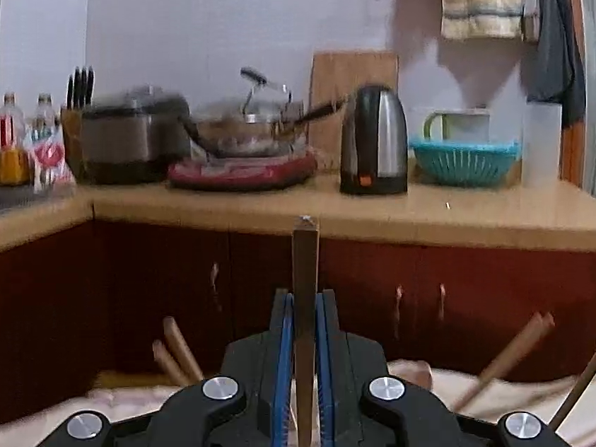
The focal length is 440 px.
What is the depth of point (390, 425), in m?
0.067
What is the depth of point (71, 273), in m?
0.848
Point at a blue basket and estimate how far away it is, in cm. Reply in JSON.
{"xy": [465, 161], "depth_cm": 94.5}
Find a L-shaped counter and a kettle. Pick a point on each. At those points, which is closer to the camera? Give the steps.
L-shaped counter: pixel (481, 213), depth ≈ 74.7 cm
Kettle: pixel (372, 140), depth ≈ 86.0 cm
Compare the depths: 74.7 < 86.0
Closer: L-shaped counter
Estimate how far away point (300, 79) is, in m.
1.308
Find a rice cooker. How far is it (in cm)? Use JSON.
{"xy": [134, 140], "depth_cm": 102.3}
